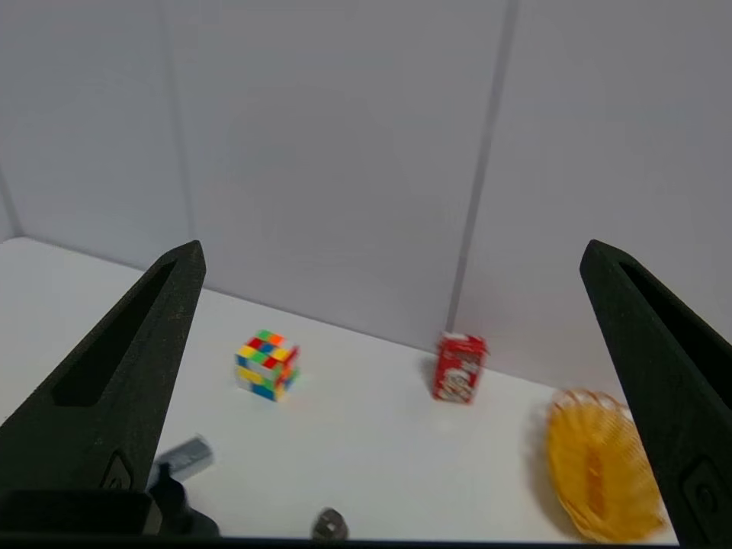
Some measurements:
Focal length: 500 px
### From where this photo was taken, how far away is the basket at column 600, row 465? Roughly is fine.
53 cm

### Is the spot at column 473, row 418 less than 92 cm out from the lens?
yes

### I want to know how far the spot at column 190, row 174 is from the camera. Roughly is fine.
68 cm

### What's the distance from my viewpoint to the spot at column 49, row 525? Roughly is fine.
5 cm

